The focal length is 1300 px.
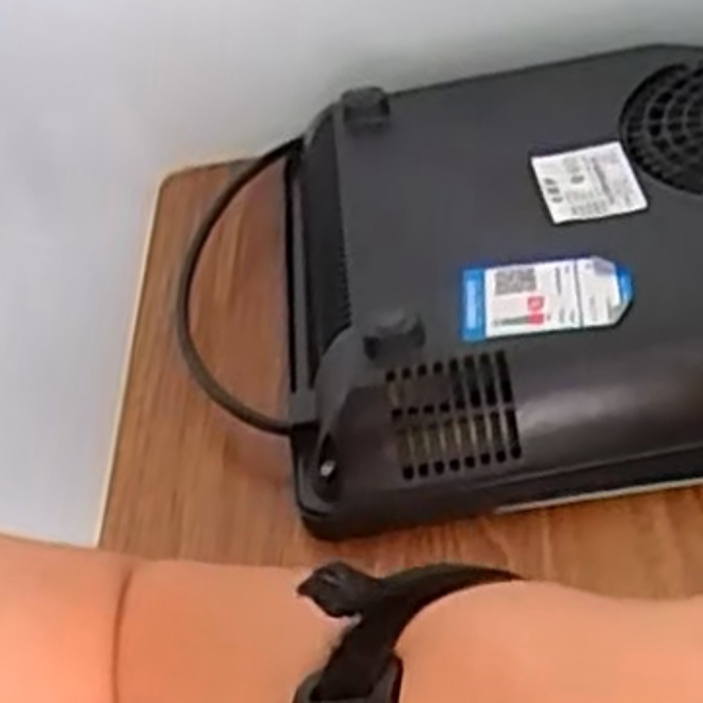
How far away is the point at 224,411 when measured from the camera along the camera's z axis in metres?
0.579

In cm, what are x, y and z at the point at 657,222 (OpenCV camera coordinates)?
(13.0, -5.5, 55.2)

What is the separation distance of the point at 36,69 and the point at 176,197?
0.927 m

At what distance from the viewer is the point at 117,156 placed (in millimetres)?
1668

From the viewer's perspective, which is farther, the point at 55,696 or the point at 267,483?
the point at 267,483

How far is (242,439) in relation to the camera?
57.0cm

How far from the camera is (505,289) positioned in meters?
0.528

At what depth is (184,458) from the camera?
0.576 m

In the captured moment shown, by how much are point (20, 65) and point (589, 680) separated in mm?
1497

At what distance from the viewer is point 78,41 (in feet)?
5.162

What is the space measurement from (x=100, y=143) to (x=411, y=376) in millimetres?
1160

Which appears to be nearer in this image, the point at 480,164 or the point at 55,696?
the point at 55,696

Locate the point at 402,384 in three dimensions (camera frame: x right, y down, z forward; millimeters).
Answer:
(20, 13, 508)

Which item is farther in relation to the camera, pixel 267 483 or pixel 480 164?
pixel 480 164

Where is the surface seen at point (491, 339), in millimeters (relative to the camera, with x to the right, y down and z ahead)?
(54, -4, 498)

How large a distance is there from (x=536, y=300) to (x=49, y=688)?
258 millimetres

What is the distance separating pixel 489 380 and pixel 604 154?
0.148m

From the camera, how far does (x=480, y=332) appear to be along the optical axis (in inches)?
20.27

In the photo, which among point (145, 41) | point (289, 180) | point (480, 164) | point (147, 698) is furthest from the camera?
point (145, 41)

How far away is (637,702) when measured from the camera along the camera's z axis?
0.202 m

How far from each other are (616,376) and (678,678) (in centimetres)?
32.8

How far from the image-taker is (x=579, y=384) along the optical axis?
1.693 ft

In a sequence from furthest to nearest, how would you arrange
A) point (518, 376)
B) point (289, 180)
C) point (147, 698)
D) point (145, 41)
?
point (145, 41)
point (289, 180)
point (518, 376)
point (147, 698)
